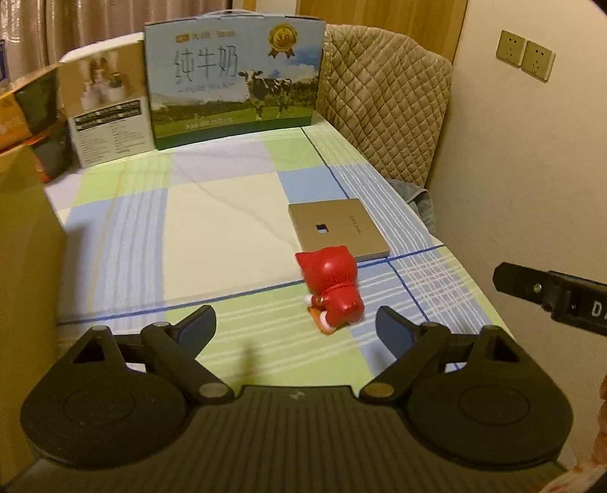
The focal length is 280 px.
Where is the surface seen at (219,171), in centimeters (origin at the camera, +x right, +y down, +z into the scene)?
(-10.4, -9.2, 36.3)

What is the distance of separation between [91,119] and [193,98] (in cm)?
16.0

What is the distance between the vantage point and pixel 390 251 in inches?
11.27

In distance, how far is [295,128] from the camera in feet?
1.56

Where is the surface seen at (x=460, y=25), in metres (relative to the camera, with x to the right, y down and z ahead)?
(0.470, -0.619, 0.534)

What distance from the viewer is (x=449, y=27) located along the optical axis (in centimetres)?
53.6

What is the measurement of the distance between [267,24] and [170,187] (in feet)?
0.89

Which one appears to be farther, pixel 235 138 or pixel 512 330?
pixel 512 330

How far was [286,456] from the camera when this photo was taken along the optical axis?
0.134 ft

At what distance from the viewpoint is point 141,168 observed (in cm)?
35.5

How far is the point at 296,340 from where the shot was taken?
0.22 metres

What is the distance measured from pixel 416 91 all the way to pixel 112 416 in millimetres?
767

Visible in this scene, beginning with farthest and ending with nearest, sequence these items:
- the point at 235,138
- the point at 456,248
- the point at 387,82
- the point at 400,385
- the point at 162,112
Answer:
the point at 456,248, the point at 387,82, the point at 235,138, the point at 162,112, the point at 400,385

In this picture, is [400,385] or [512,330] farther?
[512,330]

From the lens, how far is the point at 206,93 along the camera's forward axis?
0.36 meters

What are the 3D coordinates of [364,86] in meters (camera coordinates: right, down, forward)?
(0.149, -0.339, 0.547)

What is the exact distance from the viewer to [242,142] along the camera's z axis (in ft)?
1.39

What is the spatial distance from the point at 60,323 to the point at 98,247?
0.316 feet

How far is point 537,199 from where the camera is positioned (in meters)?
0.52

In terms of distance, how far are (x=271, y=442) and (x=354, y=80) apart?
25.13 inches

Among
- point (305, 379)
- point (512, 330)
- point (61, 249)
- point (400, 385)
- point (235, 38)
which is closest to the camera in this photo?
point (400, 385)

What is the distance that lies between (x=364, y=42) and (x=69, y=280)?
0.66 m

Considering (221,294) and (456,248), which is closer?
(221,294)
